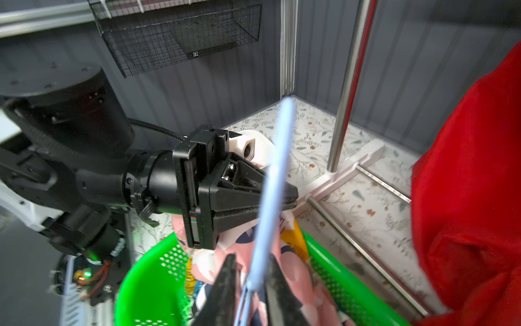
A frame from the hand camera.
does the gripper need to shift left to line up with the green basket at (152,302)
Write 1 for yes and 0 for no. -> 1
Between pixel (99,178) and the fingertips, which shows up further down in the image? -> the fingertips
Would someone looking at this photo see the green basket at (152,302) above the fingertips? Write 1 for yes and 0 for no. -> 0
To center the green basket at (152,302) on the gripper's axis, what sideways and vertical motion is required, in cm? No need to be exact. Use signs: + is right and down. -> [-15, 22]
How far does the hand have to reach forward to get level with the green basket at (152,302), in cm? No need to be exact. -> 10
